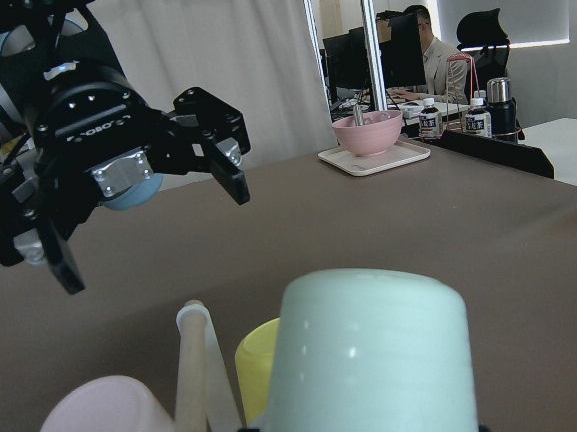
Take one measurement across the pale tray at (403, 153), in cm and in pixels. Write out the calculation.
Physical size ≈ 25.6 cm
Edge pixels: (330, 163), (429, 153)
Size in the image = sqrt((429 - 330)^2 + (163 - 153)^2) = 100 px
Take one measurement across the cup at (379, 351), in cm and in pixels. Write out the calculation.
Physical size ≈ 5.1 cm
Edge pixels: (276, 351), (469, 351)
Size in the image = 469 - 276 = 193 px
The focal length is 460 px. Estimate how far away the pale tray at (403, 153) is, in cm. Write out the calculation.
Depth = focal length * physical size / size in the image = 460 * 25.6 / 100 = 117.8 cm
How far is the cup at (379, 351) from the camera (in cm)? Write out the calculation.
Depth = focal length * physical size / size in the image = 460 * 5.1 / 193 = 12.2 cm
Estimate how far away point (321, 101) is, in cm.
200.2
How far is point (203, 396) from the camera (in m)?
0.22
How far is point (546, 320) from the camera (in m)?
0.48
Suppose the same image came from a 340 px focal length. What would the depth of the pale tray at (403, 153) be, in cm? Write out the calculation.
Depth = focal length * physical size / size in the image = 340 * 25.6 / 100 = 87.0 cm
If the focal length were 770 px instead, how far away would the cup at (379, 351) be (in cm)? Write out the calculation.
Depth = focal length * physical size / size in the image = 770 * 5.1 / 193 = 20.3 cm
